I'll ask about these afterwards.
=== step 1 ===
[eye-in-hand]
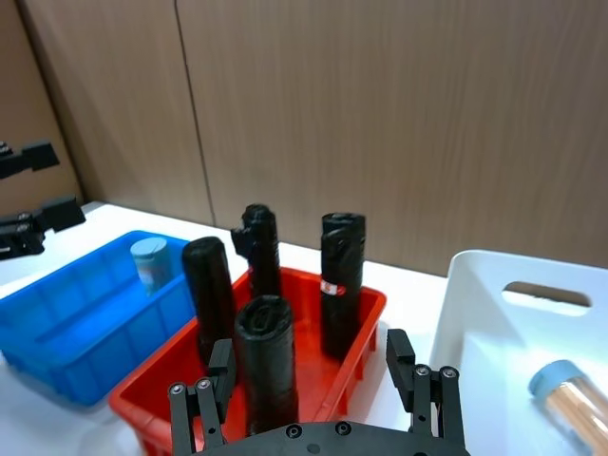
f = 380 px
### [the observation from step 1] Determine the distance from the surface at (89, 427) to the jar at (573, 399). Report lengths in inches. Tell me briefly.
That's roughly 17.7 inches.

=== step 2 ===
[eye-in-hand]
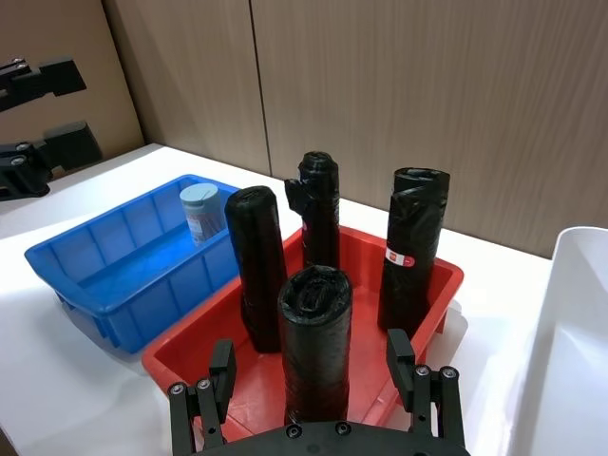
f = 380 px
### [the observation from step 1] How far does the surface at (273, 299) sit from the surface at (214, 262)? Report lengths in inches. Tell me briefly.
They're about 3.6 inches apart.

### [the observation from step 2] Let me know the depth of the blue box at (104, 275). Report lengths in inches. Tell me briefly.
I'd estimate 18.8 inches.

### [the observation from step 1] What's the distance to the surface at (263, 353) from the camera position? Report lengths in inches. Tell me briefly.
I'd estimate 9.5 inches.

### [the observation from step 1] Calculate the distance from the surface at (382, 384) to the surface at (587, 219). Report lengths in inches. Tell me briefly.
I get 12.3 inches.

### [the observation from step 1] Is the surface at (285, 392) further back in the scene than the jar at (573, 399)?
no

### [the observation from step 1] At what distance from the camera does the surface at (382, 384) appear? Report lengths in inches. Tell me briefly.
Roughly 15.6 inches from the viewpoint.

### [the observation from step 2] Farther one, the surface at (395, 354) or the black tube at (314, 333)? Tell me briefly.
It would be the black tube at (314, 333).

